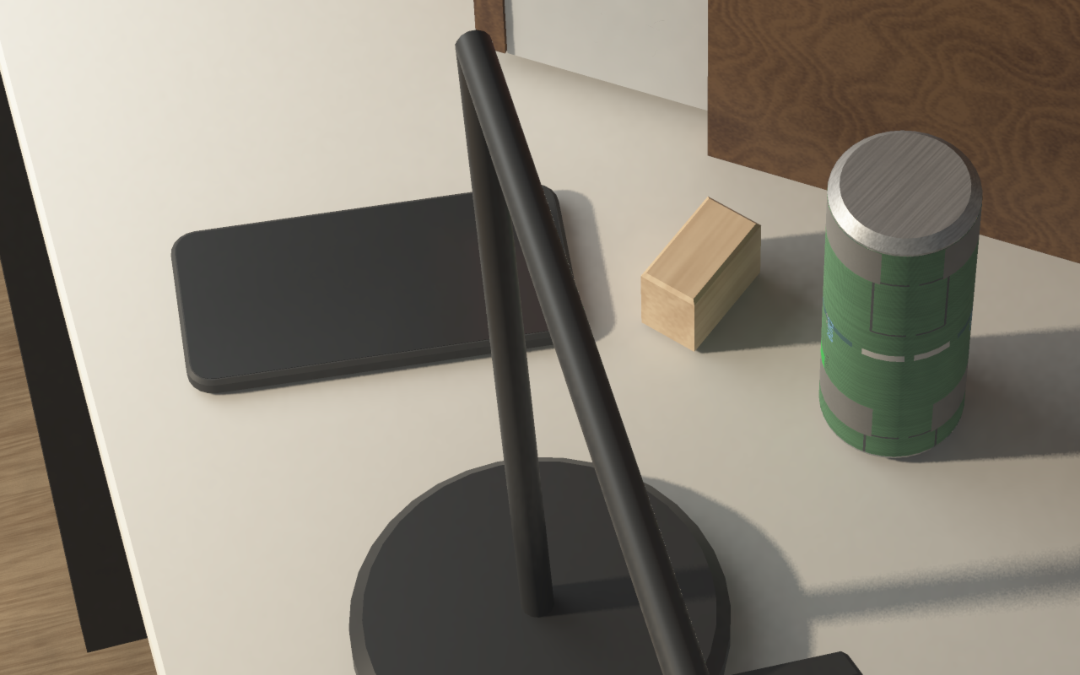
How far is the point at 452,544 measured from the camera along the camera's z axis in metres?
1.59

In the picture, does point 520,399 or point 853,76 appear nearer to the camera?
point 520,399

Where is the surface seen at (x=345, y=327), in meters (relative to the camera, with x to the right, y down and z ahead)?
(-0.072, -0.004, 1.655)

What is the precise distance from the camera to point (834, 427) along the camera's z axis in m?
1.62

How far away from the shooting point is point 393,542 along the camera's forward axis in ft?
5.22

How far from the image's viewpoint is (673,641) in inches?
47.22

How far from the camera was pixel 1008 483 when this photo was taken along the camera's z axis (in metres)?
1.62

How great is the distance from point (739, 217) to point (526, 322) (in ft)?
0.29

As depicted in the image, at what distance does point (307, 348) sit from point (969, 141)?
255 millimetres

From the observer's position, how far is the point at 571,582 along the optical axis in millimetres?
1578

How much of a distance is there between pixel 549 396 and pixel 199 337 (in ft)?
0.43

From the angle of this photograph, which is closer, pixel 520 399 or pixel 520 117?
pixel 520 399

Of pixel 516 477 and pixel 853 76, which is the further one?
pixel 853 76

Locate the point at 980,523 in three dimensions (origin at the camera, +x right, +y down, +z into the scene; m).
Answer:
(0.158, 0.067, 1.608)

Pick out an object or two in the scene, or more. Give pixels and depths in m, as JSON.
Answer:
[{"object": "block", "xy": [700, 273], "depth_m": 1.634}, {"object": "phone", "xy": [340, 294], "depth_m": 1.664}]

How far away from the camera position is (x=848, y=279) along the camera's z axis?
1.54m

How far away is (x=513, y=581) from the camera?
1.58 meters

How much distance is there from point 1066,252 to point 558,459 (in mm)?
213
